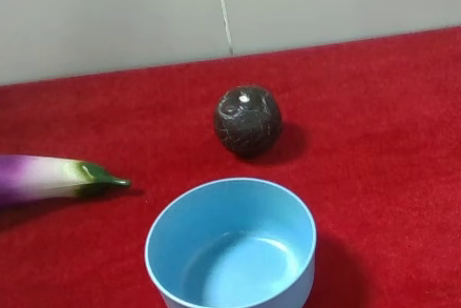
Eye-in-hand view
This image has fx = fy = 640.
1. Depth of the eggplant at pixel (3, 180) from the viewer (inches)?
About 19.7 in
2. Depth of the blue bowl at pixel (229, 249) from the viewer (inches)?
About 18.8 in
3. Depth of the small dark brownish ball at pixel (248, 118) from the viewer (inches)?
About 20.5 in
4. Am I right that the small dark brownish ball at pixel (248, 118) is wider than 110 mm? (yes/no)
No
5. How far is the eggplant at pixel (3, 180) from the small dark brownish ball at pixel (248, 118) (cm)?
About 19.5 cm
